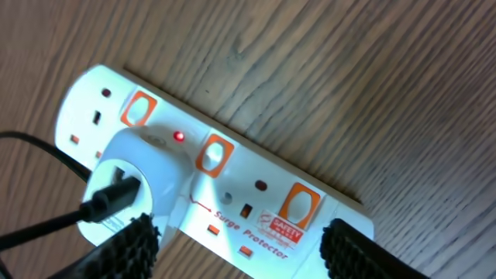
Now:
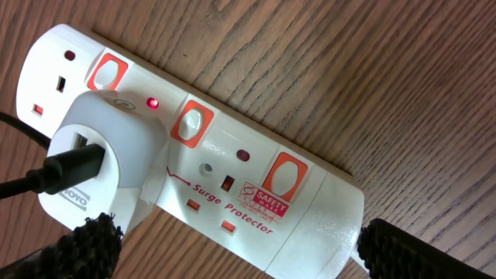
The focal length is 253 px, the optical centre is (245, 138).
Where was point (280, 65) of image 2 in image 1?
[294, 102]
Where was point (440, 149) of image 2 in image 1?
[445, 180]
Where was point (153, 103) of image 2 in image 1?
[179, 136]
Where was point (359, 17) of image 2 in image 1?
[366, 61]
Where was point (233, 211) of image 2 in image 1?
[251, 237]
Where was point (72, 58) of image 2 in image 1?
[108, 95]
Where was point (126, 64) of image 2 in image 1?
[155, 101]
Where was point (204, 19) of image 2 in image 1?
[225, 60]
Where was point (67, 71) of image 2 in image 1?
[103, 106]
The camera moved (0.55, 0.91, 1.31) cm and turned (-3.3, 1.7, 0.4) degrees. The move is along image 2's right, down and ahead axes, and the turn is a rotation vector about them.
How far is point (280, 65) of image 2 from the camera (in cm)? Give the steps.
In image 1: (294, 102)
Lens distortion: small
With the camera's turn undone = (294, 102) rotated by (3.3, -1.7, -0.4) degrees = (286, 87)
Disparity in y = 87 - 65 = 22 px
Pixels from centre = 87 - 138 = -51 px
Depth = (focal length · move down - pixels from centre · move ahead) / disparity = (253 · 0.91 - (-51) · 1.31) / 22 = (230.23 - (-66.81)) / 22 = 297.04 / 22 = 13.5 cm
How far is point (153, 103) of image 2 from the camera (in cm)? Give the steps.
In image 1: (179, 136)
Lens distortion: small
With the camera's turn undone = (179, 136) rotated by (3.3, -1.7, -0.4) degrees = (171, 122)
Disparity in y = 122 - 103 = 19 px
Pixels from centre = 122 - 138 = -16 px
Depth = (focal length · move down - pixels from centre · move ahead) / disparity = (253 · 0.91 - (-16) · 1.31) / 19 = (230.23 - (-20.96)) / 19 = 251.19 / 19 = 13.2 cm
